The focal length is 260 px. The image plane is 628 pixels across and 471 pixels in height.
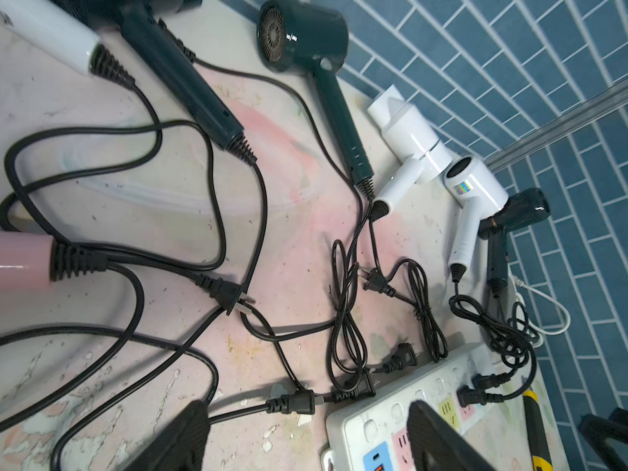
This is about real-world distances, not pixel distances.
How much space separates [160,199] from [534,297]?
0.78m

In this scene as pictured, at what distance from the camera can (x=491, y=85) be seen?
1.730ft

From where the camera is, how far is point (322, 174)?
1.177 ft

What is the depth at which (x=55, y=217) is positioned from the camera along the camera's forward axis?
18.6 centimetres

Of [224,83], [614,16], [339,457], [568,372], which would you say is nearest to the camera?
[339,457]

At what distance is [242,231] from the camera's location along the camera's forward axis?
0.26 meters

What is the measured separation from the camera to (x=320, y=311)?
0.28 meters

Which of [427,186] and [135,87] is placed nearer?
[135,87]

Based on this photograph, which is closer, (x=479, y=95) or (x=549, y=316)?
(x=479, y=95)

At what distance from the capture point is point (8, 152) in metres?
0.18

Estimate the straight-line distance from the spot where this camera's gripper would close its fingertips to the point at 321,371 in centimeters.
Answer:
18.5

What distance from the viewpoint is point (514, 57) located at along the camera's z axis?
0.48 metres

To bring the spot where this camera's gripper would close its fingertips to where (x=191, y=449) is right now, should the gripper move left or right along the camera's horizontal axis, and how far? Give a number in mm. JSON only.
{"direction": "left", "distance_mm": 35}

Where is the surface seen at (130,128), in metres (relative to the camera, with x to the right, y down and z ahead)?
(-0.163, -0.088, 0.237)

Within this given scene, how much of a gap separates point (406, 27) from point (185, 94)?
360 millimetres

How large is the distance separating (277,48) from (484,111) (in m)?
0.47

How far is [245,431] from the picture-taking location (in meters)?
0.20

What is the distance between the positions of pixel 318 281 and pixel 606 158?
695 millimetres

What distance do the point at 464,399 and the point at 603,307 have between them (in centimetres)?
45.3

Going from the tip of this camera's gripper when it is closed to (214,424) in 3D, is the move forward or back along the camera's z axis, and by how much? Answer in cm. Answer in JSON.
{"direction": "forward", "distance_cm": 9.8}

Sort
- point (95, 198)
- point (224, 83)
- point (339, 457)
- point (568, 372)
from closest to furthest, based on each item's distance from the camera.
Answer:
point (95, 198)
point (339, 457)
point (224, 83)
point (568, 372)

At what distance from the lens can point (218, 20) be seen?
34.3 cm

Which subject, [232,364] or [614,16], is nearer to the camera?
[232,364]

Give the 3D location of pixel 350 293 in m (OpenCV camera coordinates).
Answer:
(0.044, 0.067, 0.317)

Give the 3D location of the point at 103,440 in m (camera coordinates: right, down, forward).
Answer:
(-0.135, 0.122, 0.158)

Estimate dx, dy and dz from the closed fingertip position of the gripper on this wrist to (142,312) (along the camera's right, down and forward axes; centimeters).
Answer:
(-11.8, -0.6, 8.7)

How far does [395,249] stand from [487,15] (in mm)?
356
